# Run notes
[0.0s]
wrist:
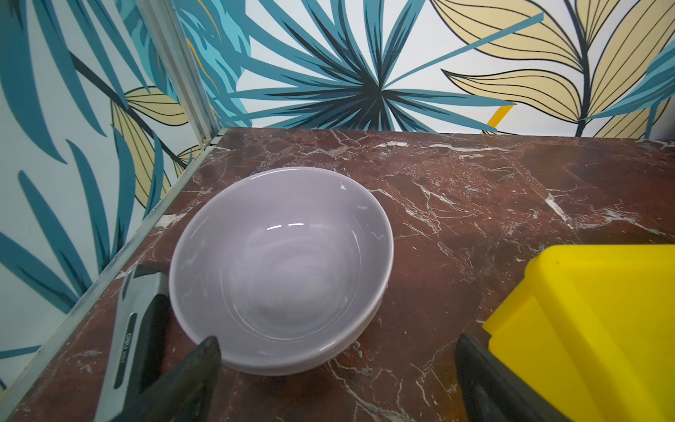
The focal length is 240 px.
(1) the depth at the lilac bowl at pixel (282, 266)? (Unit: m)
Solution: 0.228 metres
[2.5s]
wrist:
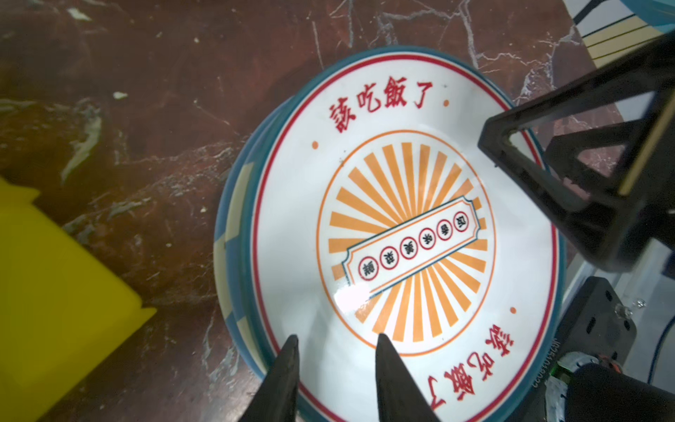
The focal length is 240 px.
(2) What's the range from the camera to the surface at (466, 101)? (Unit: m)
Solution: 0.147 metres
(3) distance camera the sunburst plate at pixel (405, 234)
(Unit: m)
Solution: 0.142 metres
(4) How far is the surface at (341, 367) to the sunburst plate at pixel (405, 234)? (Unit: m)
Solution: 0.075 metres
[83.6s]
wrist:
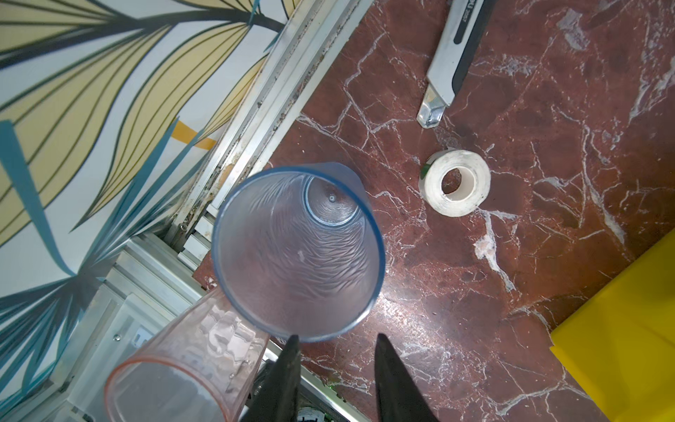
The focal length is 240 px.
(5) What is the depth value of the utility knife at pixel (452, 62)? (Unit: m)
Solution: 0.191 metres
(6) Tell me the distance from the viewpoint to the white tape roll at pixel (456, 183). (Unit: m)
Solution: 0.225 metres
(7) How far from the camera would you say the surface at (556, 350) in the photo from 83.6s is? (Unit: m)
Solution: 0.238 metres
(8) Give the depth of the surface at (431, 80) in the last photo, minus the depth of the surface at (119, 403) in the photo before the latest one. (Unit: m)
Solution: 0.087 metres
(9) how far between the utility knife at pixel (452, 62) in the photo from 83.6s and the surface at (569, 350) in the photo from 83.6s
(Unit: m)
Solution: 0.275 metres
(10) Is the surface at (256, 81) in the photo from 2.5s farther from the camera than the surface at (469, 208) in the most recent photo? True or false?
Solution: false
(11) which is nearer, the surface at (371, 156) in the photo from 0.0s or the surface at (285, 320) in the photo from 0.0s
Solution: the surface at (285, 320) in the photo from 0.0s
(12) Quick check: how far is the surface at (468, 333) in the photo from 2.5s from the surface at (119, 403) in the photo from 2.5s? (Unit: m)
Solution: 0.191 metres
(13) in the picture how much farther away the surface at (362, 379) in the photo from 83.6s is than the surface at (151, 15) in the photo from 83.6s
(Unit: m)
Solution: 0.159 metres
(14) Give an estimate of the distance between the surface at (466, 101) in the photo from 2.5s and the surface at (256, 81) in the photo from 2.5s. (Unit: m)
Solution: 0.130 metres
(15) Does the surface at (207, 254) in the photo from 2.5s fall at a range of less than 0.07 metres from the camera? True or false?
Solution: false
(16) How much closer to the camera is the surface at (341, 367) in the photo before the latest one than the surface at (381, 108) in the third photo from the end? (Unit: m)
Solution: 0.294 metres
